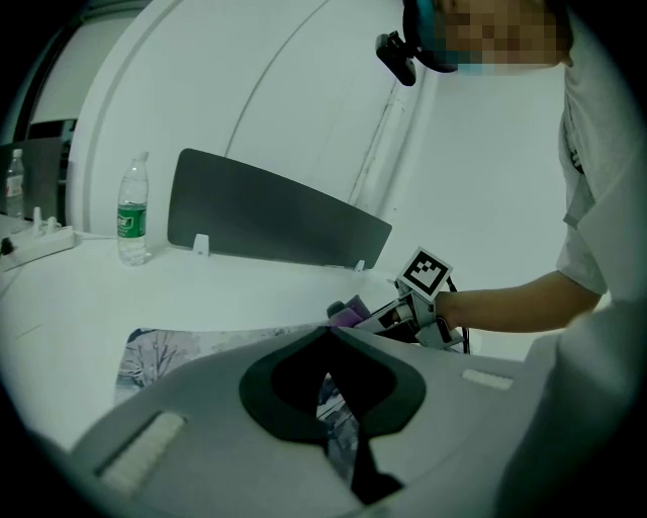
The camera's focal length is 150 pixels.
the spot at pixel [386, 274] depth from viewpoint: 82.9 centimetres
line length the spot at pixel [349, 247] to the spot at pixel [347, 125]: 49.9 centimetres
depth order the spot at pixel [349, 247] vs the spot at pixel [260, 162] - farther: The spot at pixel [349, 247]
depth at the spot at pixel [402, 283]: 23.9 centimetres
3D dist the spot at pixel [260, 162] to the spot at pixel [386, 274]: 79.8 centimetres
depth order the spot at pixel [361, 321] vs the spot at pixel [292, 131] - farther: The spot at pixel [292, 131]
